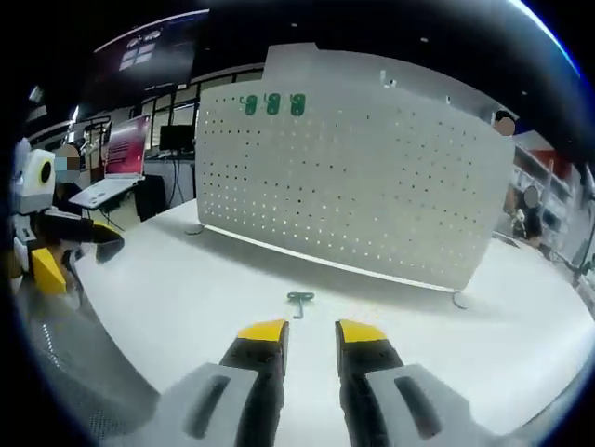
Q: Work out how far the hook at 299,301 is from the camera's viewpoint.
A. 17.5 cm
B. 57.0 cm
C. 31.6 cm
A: C.
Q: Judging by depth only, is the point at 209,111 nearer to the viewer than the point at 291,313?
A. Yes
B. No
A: B.
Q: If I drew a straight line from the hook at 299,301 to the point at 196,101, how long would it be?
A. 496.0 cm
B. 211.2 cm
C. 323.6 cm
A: A.
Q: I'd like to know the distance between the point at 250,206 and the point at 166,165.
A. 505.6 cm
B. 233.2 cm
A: B.
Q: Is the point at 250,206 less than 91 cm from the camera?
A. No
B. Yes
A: B.
